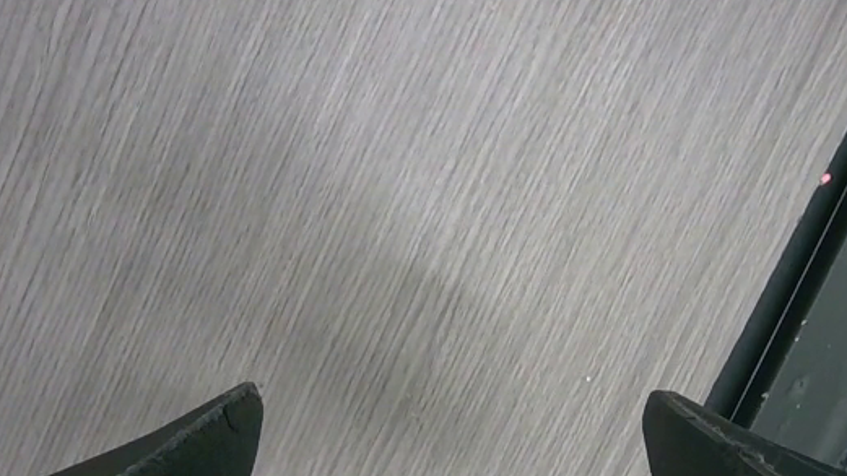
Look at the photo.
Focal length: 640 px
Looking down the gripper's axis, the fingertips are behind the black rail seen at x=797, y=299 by 11.0cm.
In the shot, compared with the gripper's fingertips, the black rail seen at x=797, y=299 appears higher.
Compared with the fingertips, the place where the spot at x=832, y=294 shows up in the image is higher.
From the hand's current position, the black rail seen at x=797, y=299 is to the right.
